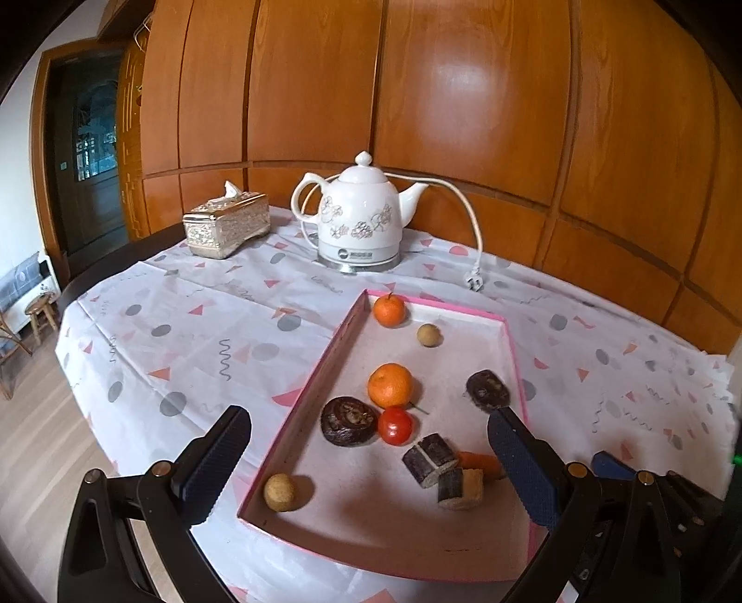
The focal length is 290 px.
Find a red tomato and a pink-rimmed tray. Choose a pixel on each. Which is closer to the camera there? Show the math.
Red tomato: at (394, 426), depth ≈ 20.4 cm
Pink-rimmed tray: at (319, 370), depth ≈ 24.9 cm
Comparison: 20.4 < 24.9
Answer: red tomato
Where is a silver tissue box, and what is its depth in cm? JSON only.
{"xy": [227, 227], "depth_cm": 48.0}
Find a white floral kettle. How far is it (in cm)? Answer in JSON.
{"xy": [360, 218], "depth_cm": 41.7}
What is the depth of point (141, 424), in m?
0.19
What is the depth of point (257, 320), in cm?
34.0
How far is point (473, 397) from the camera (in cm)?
23.5
